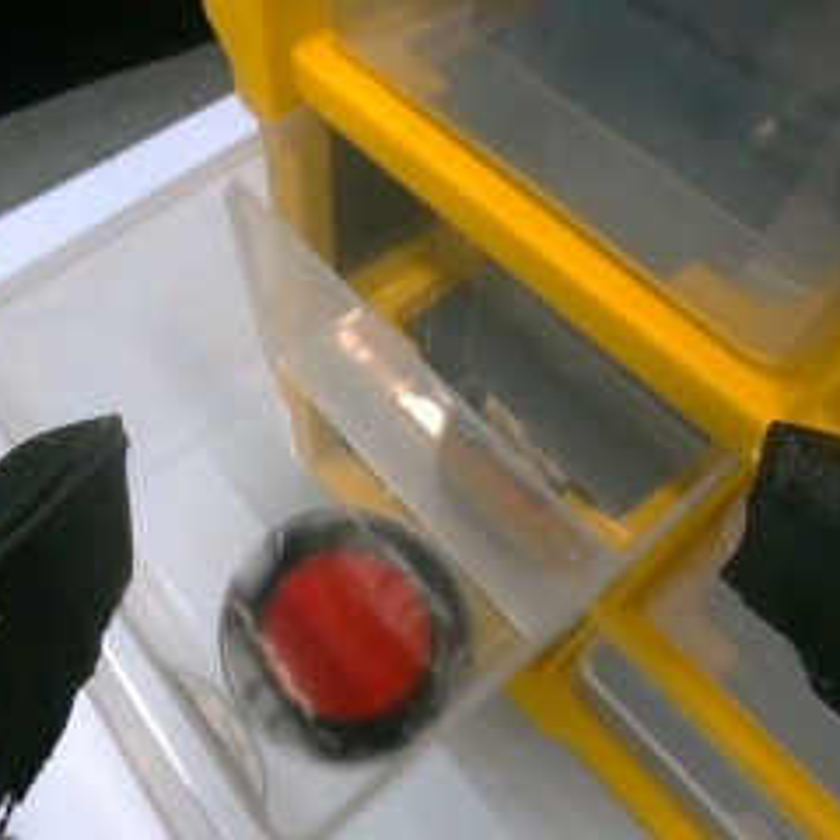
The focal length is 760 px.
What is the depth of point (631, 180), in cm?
11.7
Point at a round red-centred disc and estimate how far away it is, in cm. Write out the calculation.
Pixel: (348, 621)
Opposite edges: (348, 551), (348, 722)
Apparent span = 722 − 551 = 171 px
True span ≈ 4.1 cm
Distance = focal length × true span ÷ apparent span = 760 × 4.1 ÷ 171 = 18.2 cm
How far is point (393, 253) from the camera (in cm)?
24.1
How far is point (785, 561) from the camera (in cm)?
8.6
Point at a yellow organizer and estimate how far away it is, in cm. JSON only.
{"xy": [341, 61], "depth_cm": 15.6}
